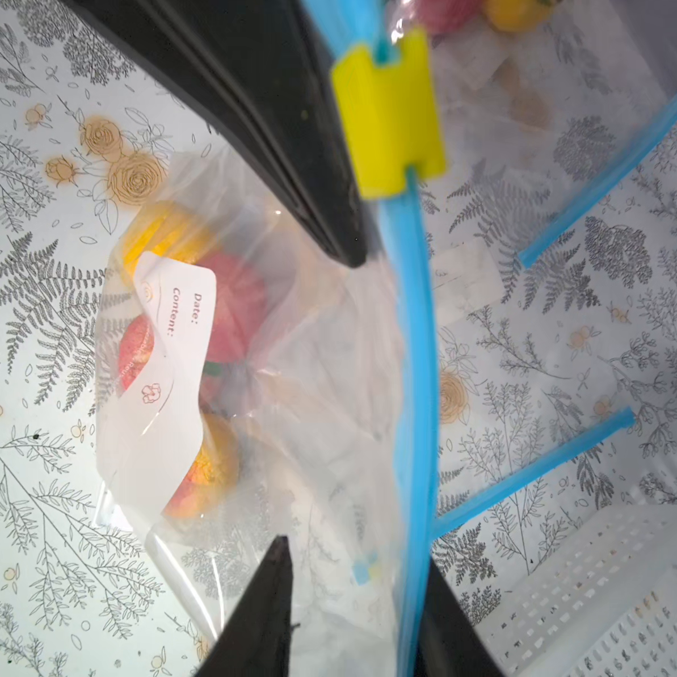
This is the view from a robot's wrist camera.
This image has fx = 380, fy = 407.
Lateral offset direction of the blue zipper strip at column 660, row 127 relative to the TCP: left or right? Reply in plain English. Aligning the TCP with the blue zipper strip at column 660, row 127 requires a shift to the right.
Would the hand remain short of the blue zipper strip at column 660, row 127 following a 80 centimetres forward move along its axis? No
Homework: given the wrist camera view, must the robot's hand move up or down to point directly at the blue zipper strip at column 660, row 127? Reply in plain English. To point right at the blue zipper strip at column 660, row 127, the image-frame shift for the gripper is up.
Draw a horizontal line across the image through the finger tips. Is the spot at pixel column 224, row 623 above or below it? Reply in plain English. The spot at pixel column 224, row 623 appears below the finger tips in the image.
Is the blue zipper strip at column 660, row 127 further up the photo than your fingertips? Yes.
